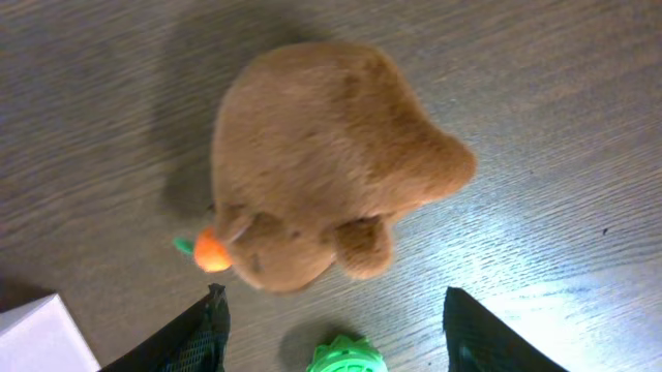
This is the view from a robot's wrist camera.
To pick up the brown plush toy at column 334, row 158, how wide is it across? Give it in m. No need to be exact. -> The brown plush toy at column 334, row 158: about 0.10 m.
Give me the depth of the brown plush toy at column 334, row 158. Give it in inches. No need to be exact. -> Approximately 5 in.
